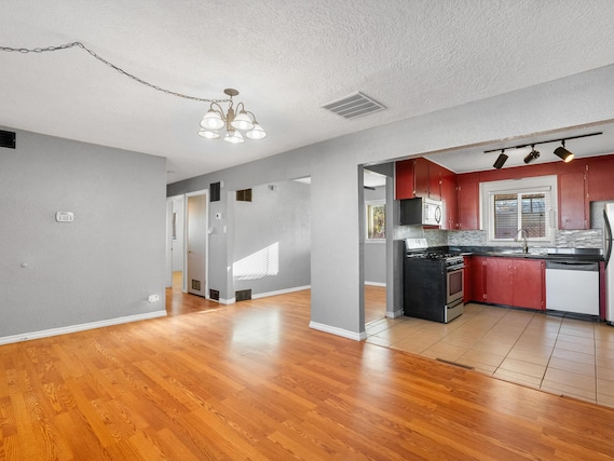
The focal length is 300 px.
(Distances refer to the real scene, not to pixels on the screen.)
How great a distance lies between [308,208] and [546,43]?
5.89 meters

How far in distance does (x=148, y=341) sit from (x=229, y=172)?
10.6ft

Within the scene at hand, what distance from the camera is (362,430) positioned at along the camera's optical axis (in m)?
2.03

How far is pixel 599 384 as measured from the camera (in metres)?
2.61

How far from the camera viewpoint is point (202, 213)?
258 inches

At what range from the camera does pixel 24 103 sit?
3.07m

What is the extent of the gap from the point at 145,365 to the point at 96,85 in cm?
269

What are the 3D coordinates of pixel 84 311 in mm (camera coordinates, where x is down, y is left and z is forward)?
(1148, 3155, 4314)

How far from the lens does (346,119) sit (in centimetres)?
342

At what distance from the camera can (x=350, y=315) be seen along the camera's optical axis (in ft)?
12.8

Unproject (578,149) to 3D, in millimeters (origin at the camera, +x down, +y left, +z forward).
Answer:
(-1211, -4068, 4505)

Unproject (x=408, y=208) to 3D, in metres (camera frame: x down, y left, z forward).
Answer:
(-0.36, -1.68, 5.00)

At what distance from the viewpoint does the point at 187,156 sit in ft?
16.4

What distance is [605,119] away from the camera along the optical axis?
231cm

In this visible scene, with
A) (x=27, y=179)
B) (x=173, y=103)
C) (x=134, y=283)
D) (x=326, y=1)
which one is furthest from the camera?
(x=134, y=283)

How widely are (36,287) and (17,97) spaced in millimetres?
2369

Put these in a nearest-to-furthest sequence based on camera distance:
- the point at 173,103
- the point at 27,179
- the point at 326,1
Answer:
the point at 326,1 < the point at 173,103 < the point at 27,179

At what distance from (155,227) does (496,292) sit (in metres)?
6.02

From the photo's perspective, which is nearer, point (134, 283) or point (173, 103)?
point (173, 103)

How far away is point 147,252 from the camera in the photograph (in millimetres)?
4932

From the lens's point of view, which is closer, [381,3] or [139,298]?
[381,3]

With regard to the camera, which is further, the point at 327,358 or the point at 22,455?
the point at 327,358

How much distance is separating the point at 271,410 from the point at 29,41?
312cm
